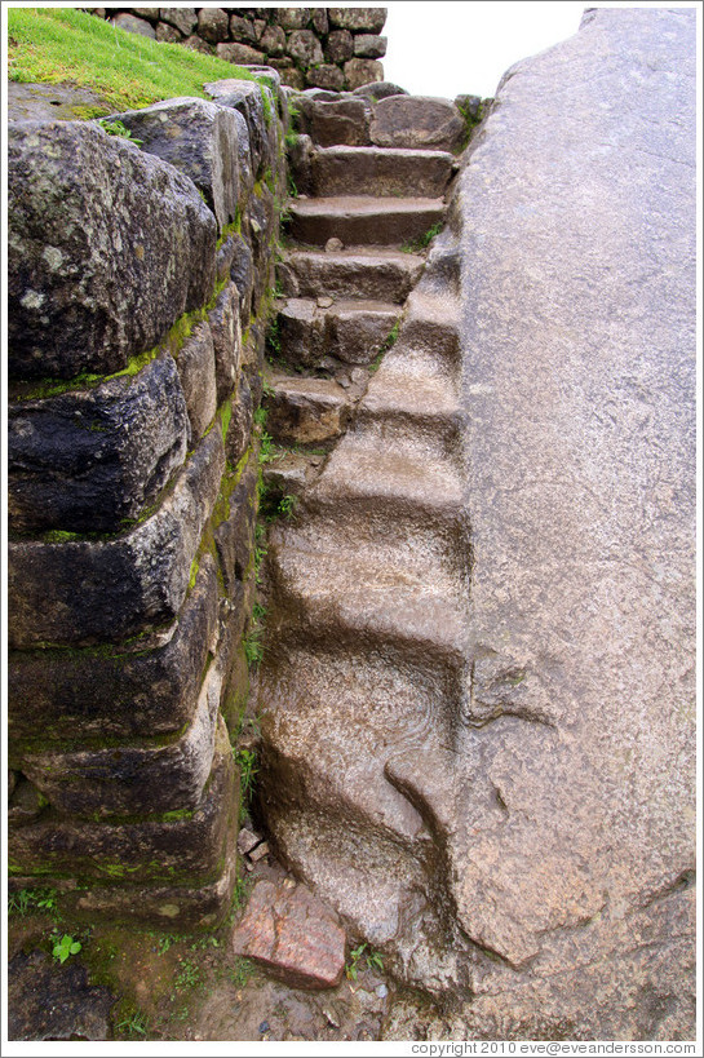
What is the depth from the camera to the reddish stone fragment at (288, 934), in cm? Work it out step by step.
Opposite edges: (235, 928), (343, 976)
Actual size across the view ≈ 30.7 cm
Apparent size = √((343 − 235)² + (976 − 928)²) = 118 px
Focal length ≈ 640 px
Distance = focal length × actual size ÷ apparent size = 640 × 30.7 ÷ 118 = 166.5 cm
